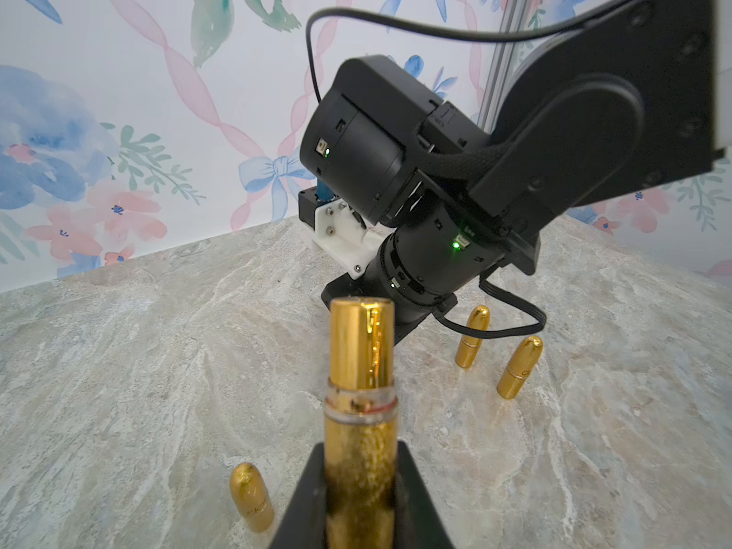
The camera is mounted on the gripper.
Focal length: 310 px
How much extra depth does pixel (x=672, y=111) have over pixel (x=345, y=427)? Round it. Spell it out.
four centimetres

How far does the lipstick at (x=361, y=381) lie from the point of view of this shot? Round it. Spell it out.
seven centimetres

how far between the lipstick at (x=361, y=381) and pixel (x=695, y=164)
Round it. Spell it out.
fourteen centimetres

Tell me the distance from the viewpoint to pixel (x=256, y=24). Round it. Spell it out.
forty-one centimetres

